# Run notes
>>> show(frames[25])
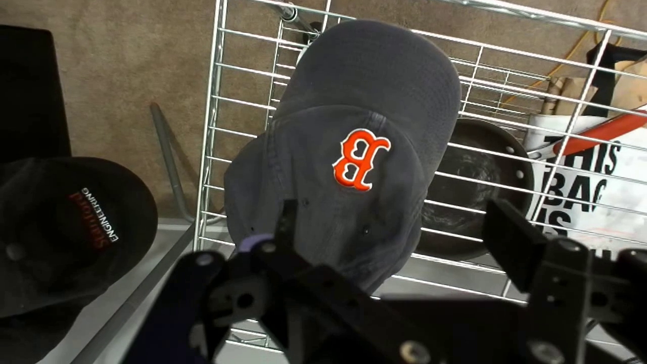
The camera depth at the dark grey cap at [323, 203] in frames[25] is three hundred seven millimetres.
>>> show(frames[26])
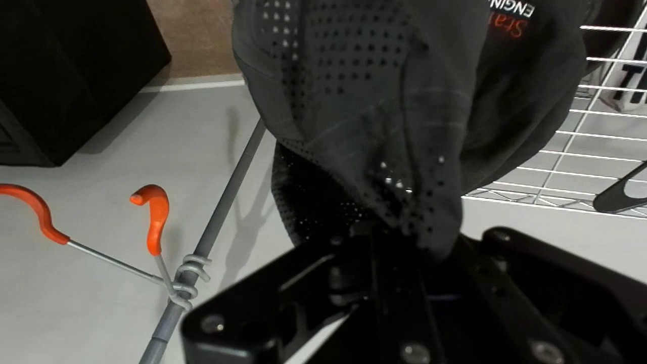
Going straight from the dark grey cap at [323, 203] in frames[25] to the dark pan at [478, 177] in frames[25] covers four hundred seventy-one millimetres.
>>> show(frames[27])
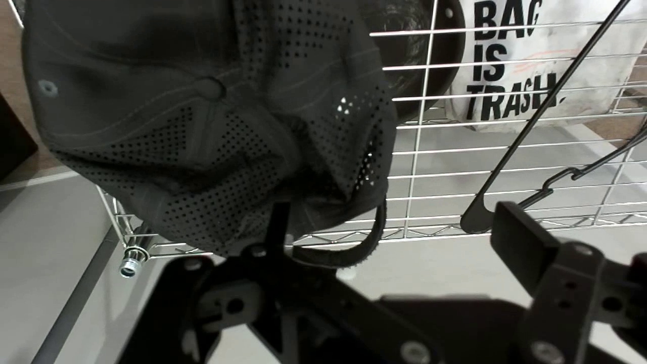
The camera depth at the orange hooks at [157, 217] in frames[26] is four hundred sixty millimetres.
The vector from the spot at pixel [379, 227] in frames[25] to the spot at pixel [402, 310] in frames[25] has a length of two hundred eighteen millimetres.
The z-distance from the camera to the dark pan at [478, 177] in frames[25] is six hundred eighty-three millimetres.
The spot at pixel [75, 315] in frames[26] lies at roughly eight hundred thirty-two millimetres from the camera.
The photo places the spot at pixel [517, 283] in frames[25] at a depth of one hundred thirty-seven millimetres.
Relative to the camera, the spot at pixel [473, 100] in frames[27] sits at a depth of six hundred thirty-three millimetres.
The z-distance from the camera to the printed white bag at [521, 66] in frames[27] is six hundred ten millimetres.
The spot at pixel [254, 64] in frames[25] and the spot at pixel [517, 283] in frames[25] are one thousand two hundred seventy-three millimetres apart.
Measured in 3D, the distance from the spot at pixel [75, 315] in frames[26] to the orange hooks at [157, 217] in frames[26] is five hundred seventy-two millimetres.
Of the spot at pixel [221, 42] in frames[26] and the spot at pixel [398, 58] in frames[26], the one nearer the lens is the spot at pixel [398, 58] in frames[26].
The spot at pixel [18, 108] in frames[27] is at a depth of one thousand two hundred ninety-seven millimetres.
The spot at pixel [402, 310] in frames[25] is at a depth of ninety-three millimetres.
